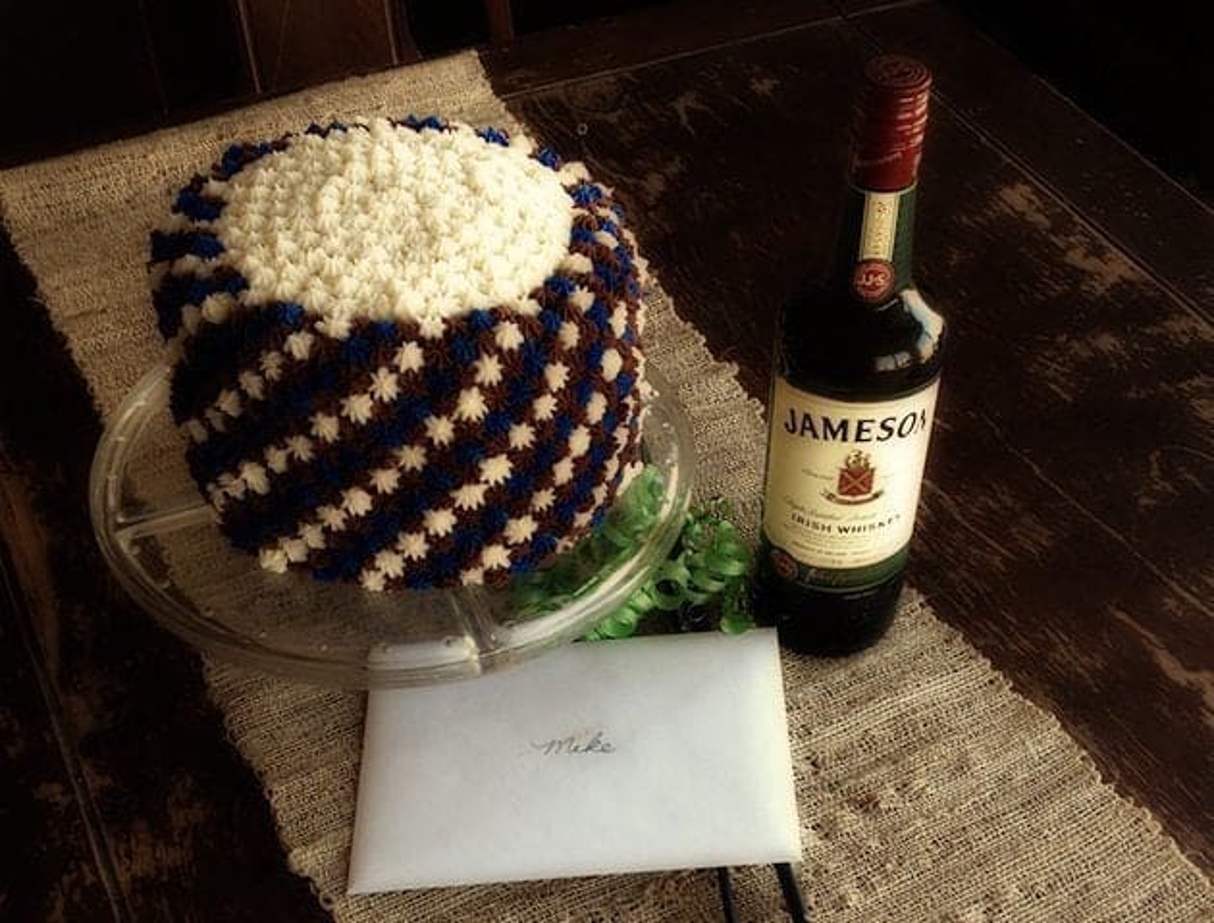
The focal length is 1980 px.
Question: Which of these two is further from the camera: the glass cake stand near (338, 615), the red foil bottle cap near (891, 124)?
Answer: the glass cake stand

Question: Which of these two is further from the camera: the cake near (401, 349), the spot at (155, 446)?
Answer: the spot at (155, 446)

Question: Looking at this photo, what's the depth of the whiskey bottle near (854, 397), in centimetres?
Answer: 86.3 centimetres.

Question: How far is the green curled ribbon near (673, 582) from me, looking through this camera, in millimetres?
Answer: 989 millimetres, roughly.

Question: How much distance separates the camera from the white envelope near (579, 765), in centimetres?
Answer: Roughly 91.8 centimetres from the viewpoint.

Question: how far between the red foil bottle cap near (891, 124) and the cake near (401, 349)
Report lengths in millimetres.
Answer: approx 224 millimetres

